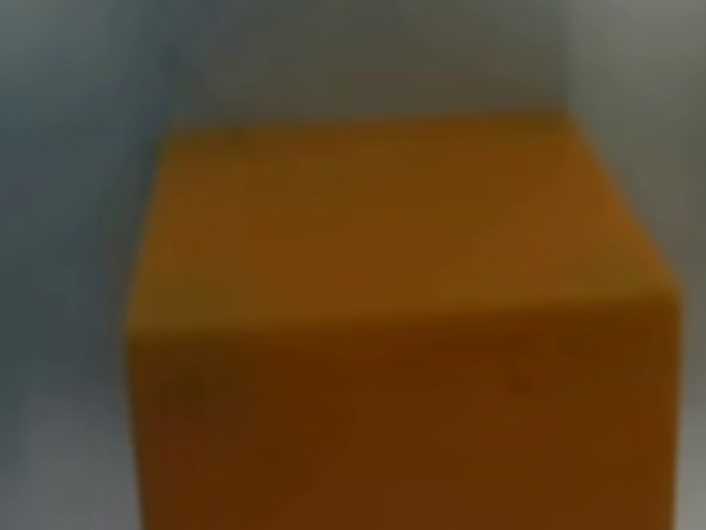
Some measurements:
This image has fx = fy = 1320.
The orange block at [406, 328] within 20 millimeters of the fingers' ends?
No.
